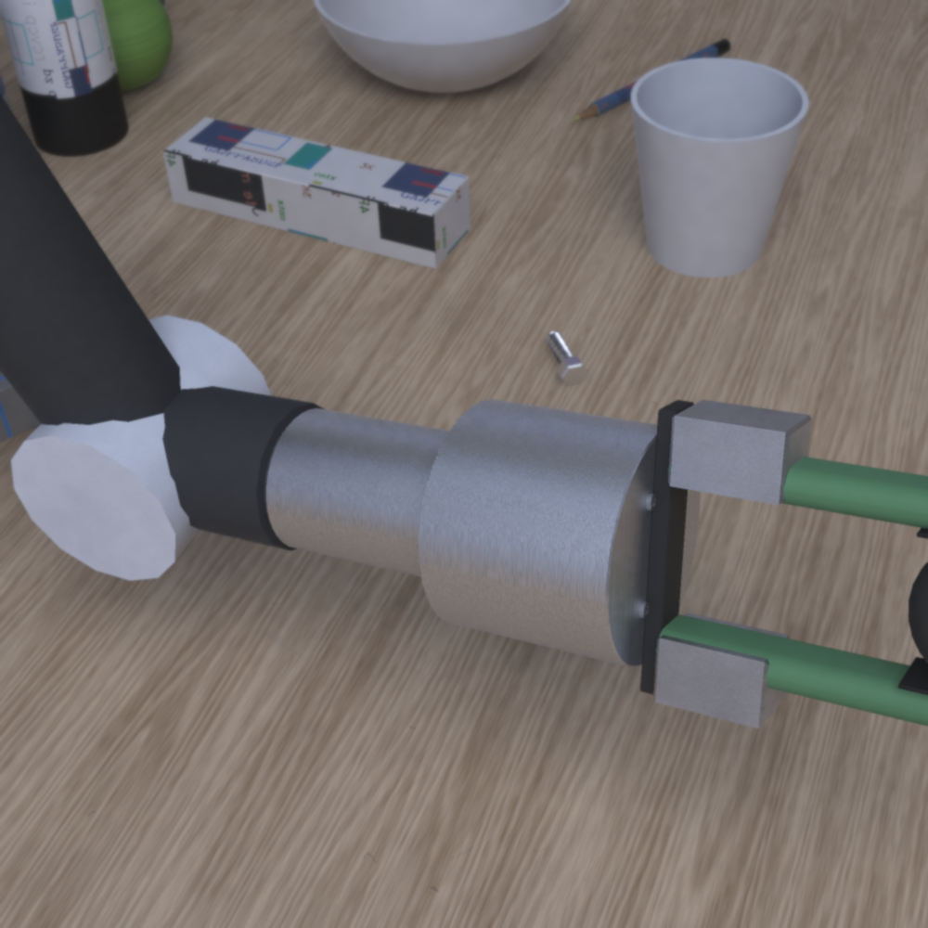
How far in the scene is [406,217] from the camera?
74.9 cm

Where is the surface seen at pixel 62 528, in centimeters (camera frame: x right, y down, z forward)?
(-14.6, 2.3, 50.3)

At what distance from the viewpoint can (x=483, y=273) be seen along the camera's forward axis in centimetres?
75.9

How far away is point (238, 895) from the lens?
0.483 m

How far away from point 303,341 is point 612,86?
325 millimetres

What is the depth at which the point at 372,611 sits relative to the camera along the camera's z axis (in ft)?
1.899

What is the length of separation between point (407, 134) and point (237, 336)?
0.736 feet

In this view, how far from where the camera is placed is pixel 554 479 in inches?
15.72

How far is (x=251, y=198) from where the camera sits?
0.792 m

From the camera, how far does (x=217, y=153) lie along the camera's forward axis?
79.5cm

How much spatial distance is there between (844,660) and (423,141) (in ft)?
1.818

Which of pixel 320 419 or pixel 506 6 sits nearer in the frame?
pixel 320 419

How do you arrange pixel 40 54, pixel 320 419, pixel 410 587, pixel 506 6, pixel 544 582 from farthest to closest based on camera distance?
pixel 506 6
pixel 40 54
pixel 410 587
pixel 320 419
pixel 544 582

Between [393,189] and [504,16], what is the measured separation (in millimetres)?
269

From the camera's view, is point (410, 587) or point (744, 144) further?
point (744, 144)

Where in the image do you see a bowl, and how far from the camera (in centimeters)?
(441,26), 97.4 centimeters

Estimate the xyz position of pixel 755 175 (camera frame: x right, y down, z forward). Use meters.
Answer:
(0.147, -0.146, 0.699)

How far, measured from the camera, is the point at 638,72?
92.8 centimetres

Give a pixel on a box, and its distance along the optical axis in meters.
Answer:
(320, 191), 0.765 meters
